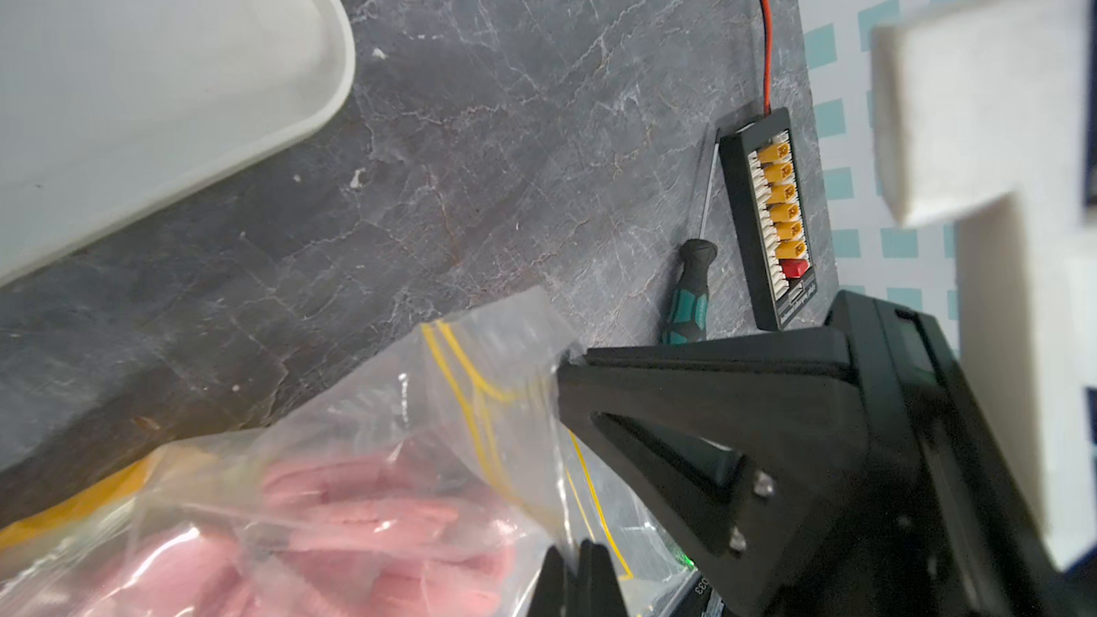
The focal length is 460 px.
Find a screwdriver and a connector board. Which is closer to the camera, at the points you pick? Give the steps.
Screwdriver: pixel (690, 300), depth ≈ 27.6 cm
Connector board: pixel (758, 155), depth ≈ 31.2 cm
Comparison: 27.6 < 31.2
Answer: screwdriver
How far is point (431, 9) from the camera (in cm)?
18.8
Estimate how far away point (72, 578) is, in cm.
13.3
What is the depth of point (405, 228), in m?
0.187
